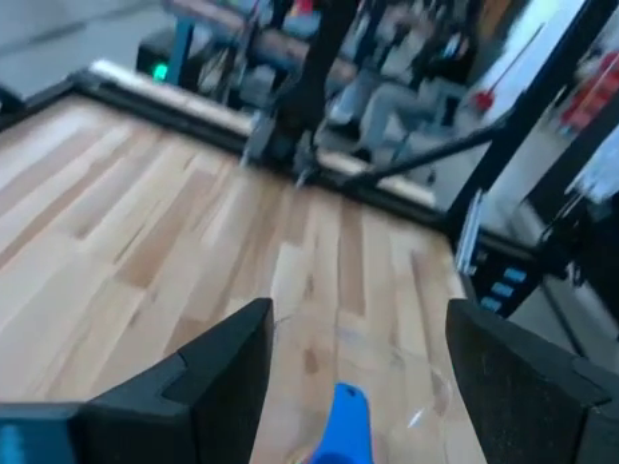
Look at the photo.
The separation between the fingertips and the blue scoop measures 26.0 cm.
